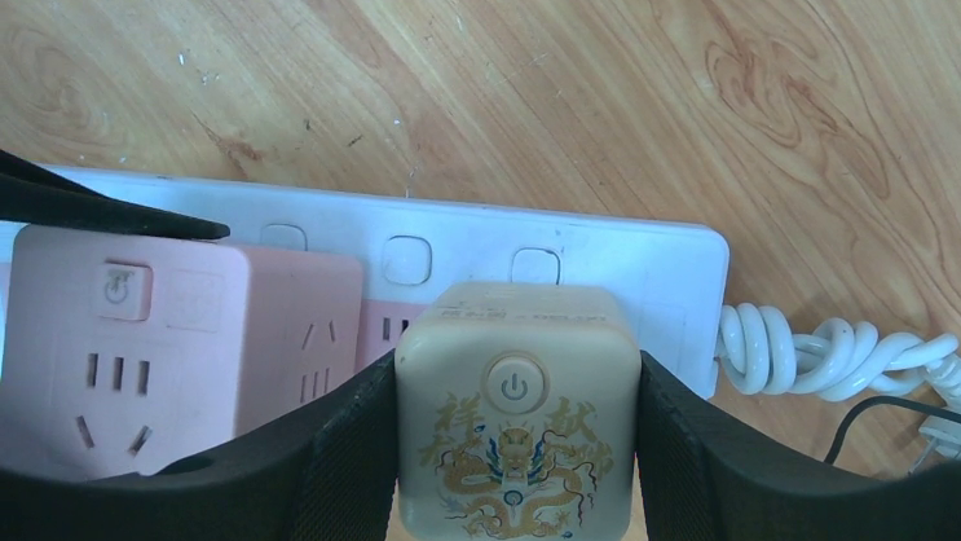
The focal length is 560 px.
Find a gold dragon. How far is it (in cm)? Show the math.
Pixel: (530, 470)
Endpoints: (420, 464), (606, 472)
Apparent size = sqrt((606 - 420)^2 + (472 - 464)^2) = 186 px
Real size ≈ 4.2 cm
Distance from the camera = focal length * real size / apparent size = 560 * 4.2 / 186 = 12.6 cm
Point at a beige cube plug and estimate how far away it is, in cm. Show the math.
Pixel: (519, 351)
Endpoints: (399, 411), (634, 420)
Apparent size = sqrt((634 - 399)^2 + (420 - 411)^2) = 235 px
Real size ≈ 5.3 cm
Distance from the camera = focal length * real size / apparent size = 560 * 5.3 / 235 = 12.6 cm
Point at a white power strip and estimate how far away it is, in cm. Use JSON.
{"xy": [428, 246], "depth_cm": 17.8}
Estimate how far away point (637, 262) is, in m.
0.17
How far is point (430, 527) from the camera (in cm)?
12.9
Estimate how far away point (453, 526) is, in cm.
12.8
